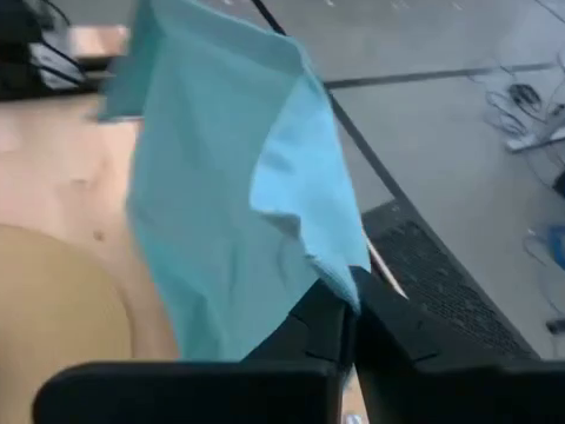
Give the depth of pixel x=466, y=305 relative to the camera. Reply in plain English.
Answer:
Close to 0.84 meters.
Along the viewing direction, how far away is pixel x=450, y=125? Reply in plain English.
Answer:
Close to 2.37 meters.
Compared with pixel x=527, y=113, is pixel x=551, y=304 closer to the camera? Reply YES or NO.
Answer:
YES
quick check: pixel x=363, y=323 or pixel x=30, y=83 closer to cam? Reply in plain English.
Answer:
Pixel x=363, y=323 is closest.
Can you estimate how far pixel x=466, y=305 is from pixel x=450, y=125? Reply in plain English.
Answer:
Approximately 1.83 meters.
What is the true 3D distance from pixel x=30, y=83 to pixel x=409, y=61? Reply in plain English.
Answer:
I'd say 2.64 meters.
